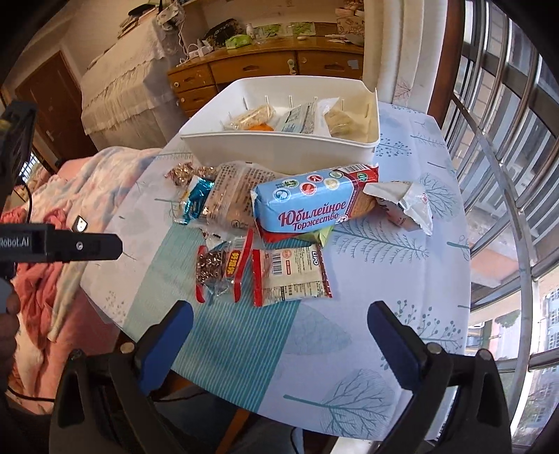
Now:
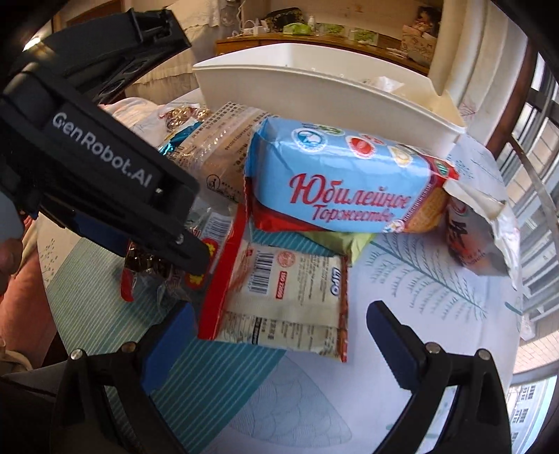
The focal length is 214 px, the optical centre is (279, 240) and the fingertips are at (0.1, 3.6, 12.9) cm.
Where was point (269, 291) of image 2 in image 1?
[283, 272]
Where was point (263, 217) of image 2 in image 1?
[270, 236]
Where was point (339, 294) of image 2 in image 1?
[318, 264]
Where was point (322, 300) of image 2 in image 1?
[310, 269]
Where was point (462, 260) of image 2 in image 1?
[396, 224]
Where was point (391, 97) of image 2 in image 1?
[324, 139]
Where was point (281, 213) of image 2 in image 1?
[278, 232]
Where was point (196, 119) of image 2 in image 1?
[199, 176]
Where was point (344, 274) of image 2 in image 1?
[319, 253]
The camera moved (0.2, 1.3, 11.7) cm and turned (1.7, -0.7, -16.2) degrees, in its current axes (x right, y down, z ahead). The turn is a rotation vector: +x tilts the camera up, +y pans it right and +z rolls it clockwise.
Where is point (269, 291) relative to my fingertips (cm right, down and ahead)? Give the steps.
In image 1: (283, 272)
Lens distortion: too large to triangulate
Depth ≈ 12.0 cm
Right of the camera = (x - centre x) * depth / focal length = (269 - 279) * 12.0 / 214 = -0.6 cm
Down from the camera = (y - centre y) * depth / focal length = (291 - 240) * 12.0 / 214 = 2.9 cm
From the fingertips = (right, down, depth) - fingertips = (-0.6, 2.9, 12.0) - (0.1, 3.6, 12.9) = (-0.7, -0.7, -0.9) cm
Between the fingers? yes
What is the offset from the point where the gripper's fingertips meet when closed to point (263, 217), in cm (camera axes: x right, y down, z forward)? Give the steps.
In image 1: (270, 236)
Lens distortion: small
Corrected for the turn = (270, 236) rotated by (-1.7, 0.7, 16.2) degrees = (273, 240)
Shift in y = 240 - 217 = 23 px
Pixels from centre = 240 - 240 = 0 px
Depth = (focal length * move down - pixels from centre * move ahead) / shift = (214 * 1.3 - 0 * 11.7) / 23 = (278.2 - 0) / 23 = 278.2 / 23 = 12.1 cm
Right of the camera = (x - centre x) * depth / focal length = (263 - 279) * 12.1 / 214 = -0.9 cm
Down from the camera = (y - centre y) * depth / focal length = (217 - 240) * 12.1 / 214 = -1.3 cm
From the fingertips = (right, down, depth) - fingertips = (-0.9, -1.3, 12.1) - (0.1, 3.6, 12.9) = (-1.0, -4.9, -0.8) cm
Between the fingers? no
